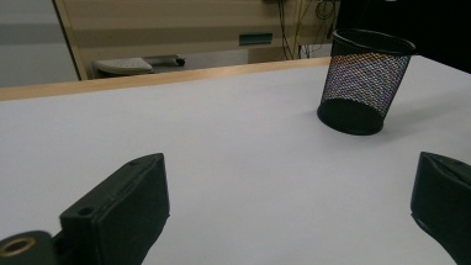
The estimated width of the cup at (371, 54) is 75 millimetres.
The estimated length of the cup at (371, 54) is 124 millimetres.
